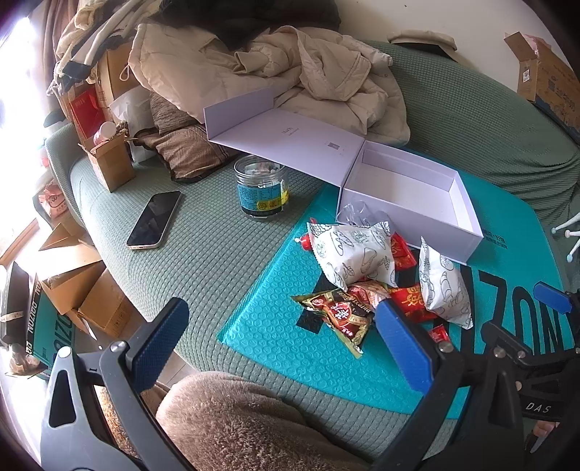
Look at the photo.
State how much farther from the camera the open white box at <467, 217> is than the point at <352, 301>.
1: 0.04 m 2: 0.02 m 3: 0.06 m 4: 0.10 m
4
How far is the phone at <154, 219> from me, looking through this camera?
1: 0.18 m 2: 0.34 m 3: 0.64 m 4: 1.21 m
2
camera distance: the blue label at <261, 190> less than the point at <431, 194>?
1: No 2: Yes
2
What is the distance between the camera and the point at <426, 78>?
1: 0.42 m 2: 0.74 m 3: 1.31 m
1
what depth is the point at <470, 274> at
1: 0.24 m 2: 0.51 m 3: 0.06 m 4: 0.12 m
1
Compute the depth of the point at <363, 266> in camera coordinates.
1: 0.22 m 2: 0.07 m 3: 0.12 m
1
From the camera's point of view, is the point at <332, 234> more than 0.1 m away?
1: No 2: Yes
2
